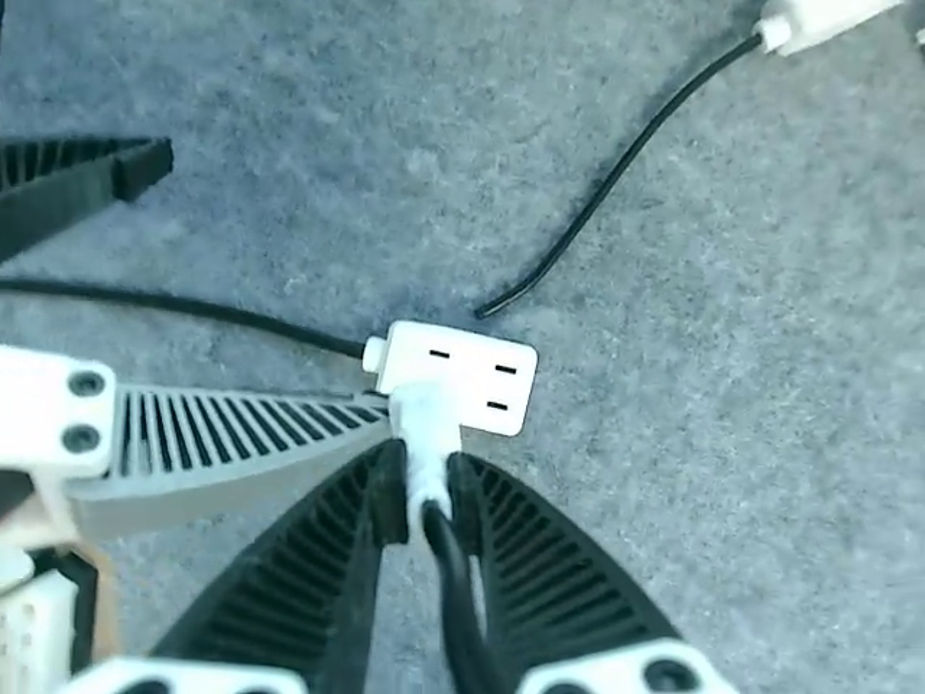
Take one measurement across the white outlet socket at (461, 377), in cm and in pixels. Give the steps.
Physical size ≈ 5.9 cm
Endpoints: (363, 354), (529, 393)
Size in pixels = √((529 − 363)² + (393 − 354)²) = 171 px
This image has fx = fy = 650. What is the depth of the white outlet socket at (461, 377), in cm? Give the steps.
Depth = focal length × physical size / size in pixels = 650 × 5.9 / 171 = 22.4 cm
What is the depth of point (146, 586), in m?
0.244
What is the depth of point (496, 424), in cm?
22.2
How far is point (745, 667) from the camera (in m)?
0.238
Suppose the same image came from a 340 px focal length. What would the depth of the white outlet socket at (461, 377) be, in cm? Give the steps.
Depth = focal length × physical size / size in pixels = 340 × 5.9 / 171 = 11.7 cm
